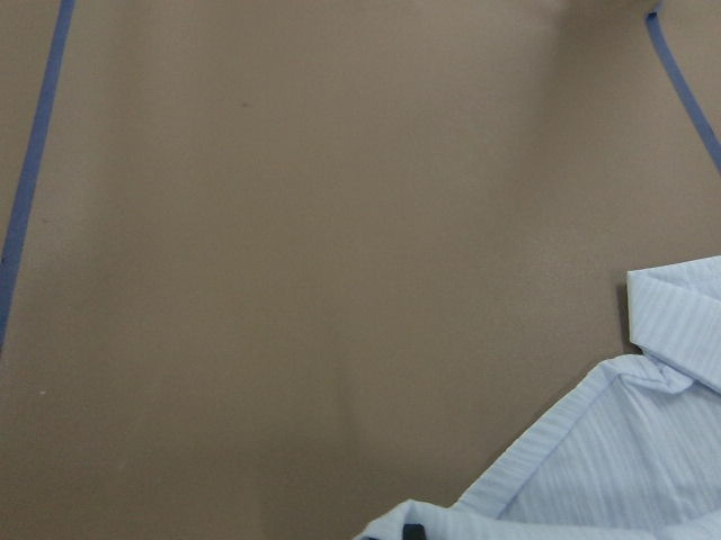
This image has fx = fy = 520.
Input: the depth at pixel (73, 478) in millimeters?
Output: about 221mm
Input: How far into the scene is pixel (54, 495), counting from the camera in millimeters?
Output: about 218mm
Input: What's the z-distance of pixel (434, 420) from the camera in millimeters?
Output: about 235mm
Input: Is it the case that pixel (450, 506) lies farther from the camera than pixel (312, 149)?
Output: no
